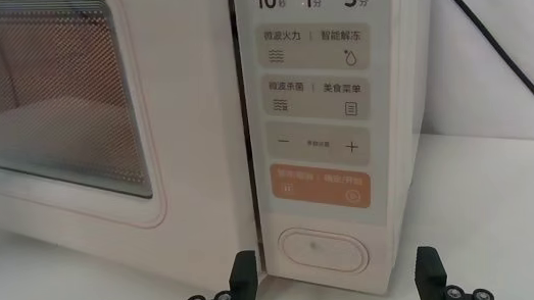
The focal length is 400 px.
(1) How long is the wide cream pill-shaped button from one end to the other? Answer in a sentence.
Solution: The longest side of the wide cream pill-shaped button is approximately 2.2 inches.
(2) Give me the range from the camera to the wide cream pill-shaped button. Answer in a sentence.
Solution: From the lens, the wide cream pill-shaped button is about 9.7 inches away.
